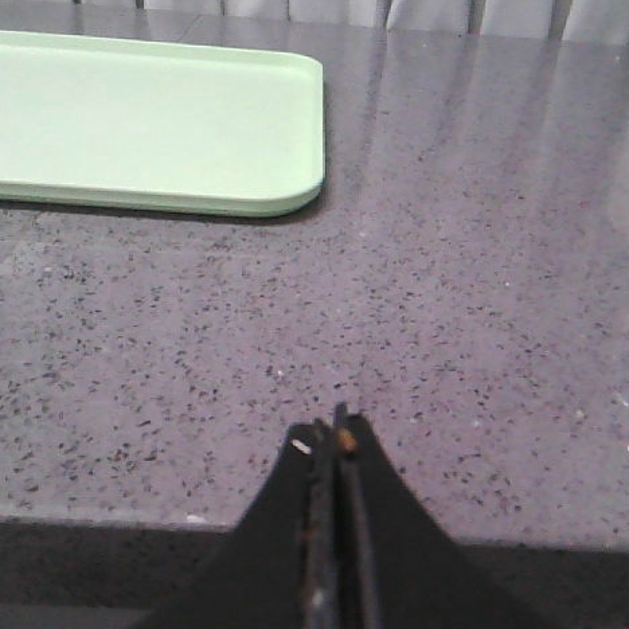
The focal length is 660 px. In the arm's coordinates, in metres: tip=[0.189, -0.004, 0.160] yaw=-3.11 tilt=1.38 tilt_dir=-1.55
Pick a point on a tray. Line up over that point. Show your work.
Tray: pixel (2, 124)
Where the gripper would land: below the image
Error right in the image ≈ -0.181 m
Error up in the image ≈ 0.291 m
Image right, in the arm's axes = (cos(yaw), sin(yaw)) = (cos(-3.11), sin(-3.11)) = (-1.000, -0.032)
Image up, in the arm's axes = (-sin(yaw), cos(yaw)) = (0.032, -1.000)
Move = error right × image right + error up × image up = -0.181 × (-1.000, -0.032) + 0.291 × (0.032, -1.000) = (0.190, -0.285) m
Goal = tip + move = (0.189, -0.004) + (0.190, -0.285) = (0.379, -0.289) m
Distance to move = √(0.190² + (-0.285)²) = 0.343 m
Lined up already (within 0.02 m)? 0.343 ≥ 0.02, so no
